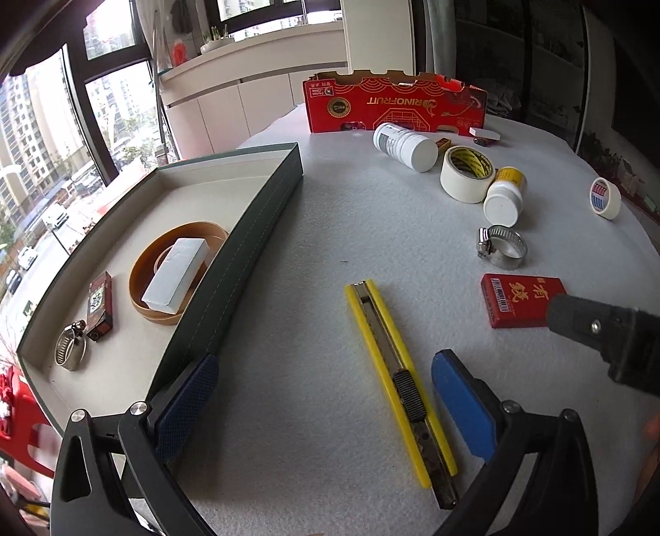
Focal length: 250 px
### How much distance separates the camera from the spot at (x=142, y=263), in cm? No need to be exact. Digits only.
15

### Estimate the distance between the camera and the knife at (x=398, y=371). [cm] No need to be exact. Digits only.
11

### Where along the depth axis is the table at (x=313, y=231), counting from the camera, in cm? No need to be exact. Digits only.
19

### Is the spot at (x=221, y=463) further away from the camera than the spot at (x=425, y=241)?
No

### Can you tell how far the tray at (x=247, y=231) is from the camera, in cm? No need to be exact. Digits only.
15

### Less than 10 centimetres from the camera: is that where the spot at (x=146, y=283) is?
No

